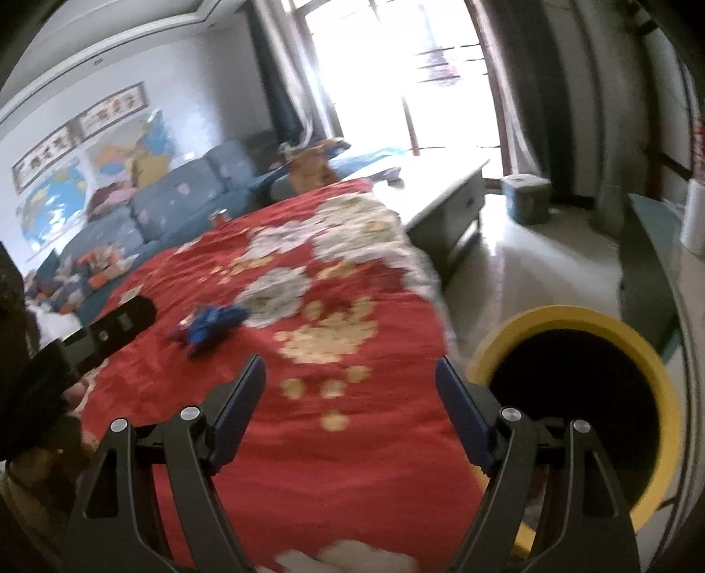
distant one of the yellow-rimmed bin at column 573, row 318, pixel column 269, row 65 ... pixel column 269, row 65
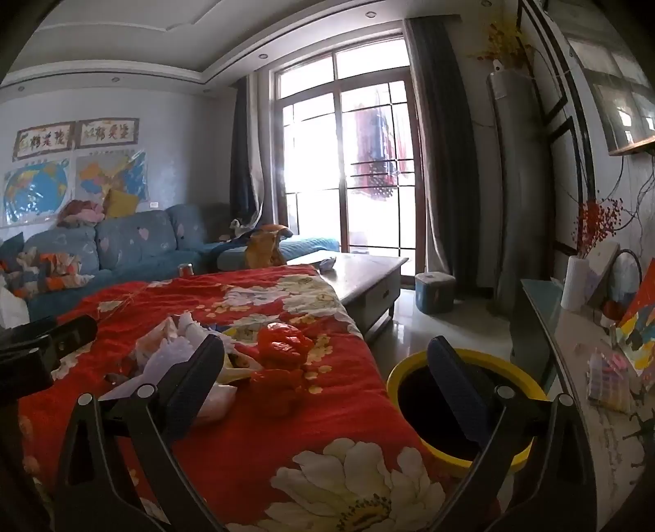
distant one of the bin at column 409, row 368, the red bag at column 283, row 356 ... the bin
